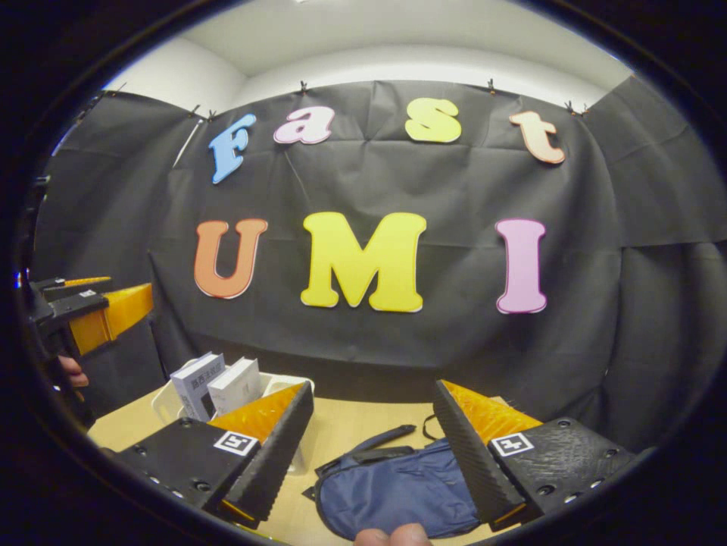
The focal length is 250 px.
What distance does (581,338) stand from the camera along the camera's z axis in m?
0.556

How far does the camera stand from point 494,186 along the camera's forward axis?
2.060 ft

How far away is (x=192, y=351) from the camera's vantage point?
0.825 metres

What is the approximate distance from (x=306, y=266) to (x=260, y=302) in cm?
20.4

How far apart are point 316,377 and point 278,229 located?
0.543 m

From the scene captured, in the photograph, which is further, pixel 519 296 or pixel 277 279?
pixel 277 279

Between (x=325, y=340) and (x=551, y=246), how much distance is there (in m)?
0.756

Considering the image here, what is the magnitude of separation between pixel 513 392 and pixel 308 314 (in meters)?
0.738

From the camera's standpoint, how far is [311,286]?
0.723m

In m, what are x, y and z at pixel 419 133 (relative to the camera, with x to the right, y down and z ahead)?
(0.172, -0.507, 0.667)

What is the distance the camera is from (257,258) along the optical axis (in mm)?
746

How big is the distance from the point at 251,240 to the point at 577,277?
1043 millimetres

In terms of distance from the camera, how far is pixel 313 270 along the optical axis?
28.34 inches

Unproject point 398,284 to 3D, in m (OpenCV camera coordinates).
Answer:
(0.097, 0.034, 0.677)

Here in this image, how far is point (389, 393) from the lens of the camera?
0.697 m

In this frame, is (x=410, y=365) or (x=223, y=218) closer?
(x=410, y=365)

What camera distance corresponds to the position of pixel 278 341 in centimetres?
73.4

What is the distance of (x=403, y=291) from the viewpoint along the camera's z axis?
675 mm

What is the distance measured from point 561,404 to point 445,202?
897mm

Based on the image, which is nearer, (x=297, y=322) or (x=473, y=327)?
(x=473, y=327)

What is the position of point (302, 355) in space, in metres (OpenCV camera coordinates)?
(-0.192, 0.285, 0.722)
